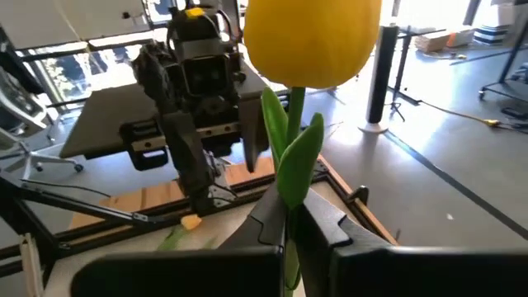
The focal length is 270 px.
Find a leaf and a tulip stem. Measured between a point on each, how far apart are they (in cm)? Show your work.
Leaf: at (301, 153), depth: about 8.9 cm
Tulip stem: at (298, 90), depth: about 9.4 cm
Gap in the image plane: about 2.2 cm
Depth gap = 9.4 - 8.9 = 0.5 cm
Straight-line distance = sqrt(gap in the image plane^2 + depth gap^2) = sqrt(2.2^2 + 0.5^2) = 2.3 cm
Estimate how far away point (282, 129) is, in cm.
10.6
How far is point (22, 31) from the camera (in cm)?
241.7
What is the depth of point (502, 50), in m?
4.165
